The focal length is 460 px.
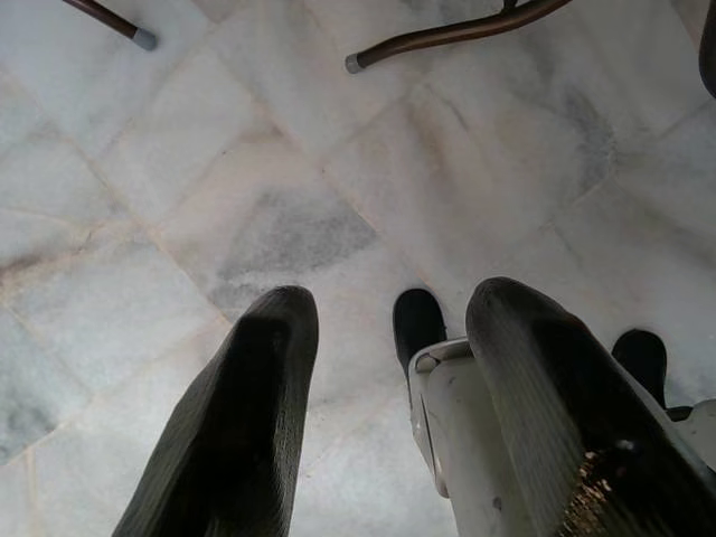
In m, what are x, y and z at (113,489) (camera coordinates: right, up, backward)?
(-0.371, -0.336, -0.682)

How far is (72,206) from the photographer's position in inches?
28.02

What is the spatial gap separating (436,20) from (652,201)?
42.1 cm

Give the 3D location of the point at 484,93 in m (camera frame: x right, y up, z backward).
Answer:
(0.188, 0.261, -0.685)

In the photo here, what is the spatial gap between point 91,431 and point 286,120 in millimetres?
560

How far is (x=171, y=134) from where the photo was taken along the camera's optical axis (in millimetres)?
707

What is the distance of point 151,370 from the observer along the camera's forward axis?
2.256 ft

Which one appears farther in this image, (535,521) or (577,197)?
(577,197)

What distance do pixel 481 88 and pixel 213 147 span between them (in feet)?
1.37

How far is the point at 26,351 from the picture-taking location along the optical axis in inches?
27.66

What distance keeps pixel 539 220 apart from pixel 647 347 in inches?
9.14

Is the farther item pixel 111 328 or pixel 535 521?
pixel 111 328

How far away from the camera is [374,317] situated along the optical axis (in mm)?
672

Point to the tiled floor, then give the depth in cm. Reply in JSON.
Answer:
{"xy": [281, 168], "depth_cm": 69.3}

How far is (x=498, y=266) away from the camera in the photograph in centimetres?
66.7

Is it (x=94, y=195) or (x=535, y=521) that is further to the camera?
(x=94, y=195)

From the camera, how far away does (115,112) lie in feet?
2.35

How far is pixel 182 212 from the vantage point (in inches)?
27.50
